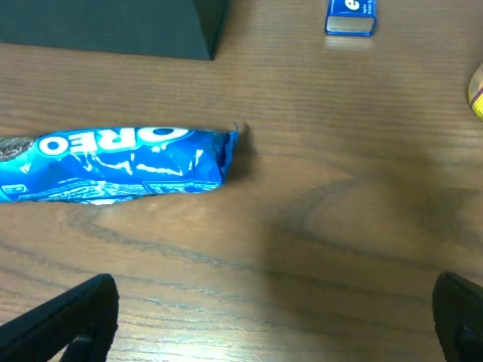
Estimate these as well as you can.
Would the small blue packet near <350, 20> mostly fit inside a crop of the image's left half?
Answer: no
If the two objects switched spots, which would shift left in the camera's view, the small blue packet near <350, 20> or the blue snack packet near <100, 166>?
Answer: the small blue packet
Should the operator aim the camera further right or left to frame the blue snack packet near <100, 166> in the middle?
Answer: left
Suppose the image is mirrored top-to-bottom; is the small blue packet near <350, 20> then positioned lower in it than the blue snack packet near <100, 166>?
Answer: yes
